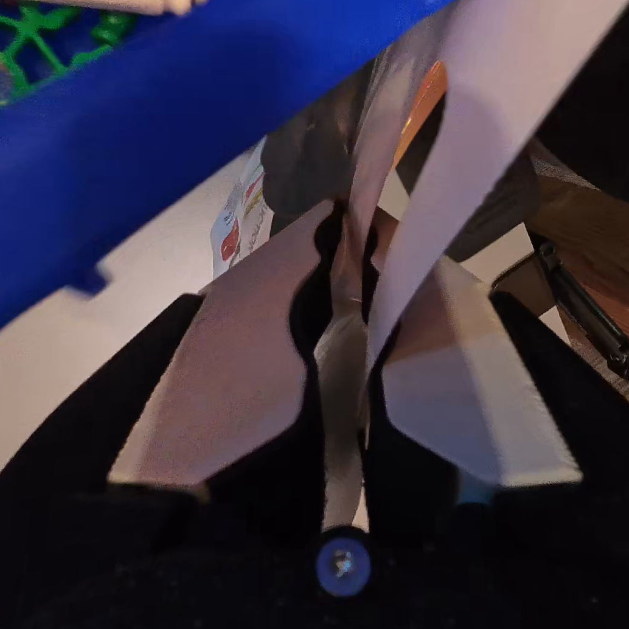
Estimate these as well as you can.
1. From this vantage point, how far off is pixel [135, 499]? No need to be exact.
About 7 cm
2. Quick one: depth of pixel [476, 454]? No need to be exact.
About 7 cm
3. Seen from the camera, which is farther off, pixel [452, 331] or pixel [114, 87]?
Pixel [452, 331]
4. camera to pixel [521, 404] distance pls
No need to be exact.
About 7 cm
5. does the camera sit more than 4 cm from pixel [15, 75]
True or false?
True
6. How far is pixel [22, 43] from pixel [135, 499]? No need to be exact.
About 7 cm
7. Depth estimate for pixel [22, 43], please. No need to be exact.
About 8 cm
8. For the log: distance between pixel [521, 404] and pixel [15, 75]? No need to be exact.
About 9 cm
